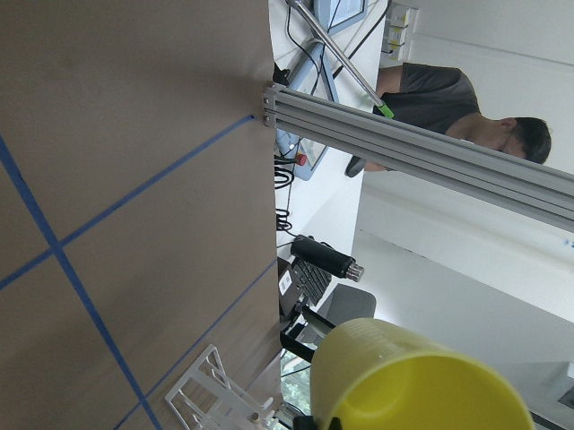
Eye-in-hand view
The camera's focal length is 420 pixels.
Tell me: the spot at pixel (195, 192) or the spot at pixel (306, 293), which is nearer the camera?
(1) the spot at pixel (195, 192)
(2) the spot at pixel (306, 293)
(1)

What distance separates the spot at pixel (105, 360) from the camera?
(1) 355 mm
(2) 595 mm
(2)

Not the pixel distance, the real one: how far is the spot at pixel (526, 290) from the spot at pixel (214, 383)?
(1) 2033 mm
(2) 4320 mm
(1)

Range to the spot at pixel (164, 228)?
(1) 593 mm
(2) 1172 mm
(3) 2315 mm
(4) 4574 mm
(1)

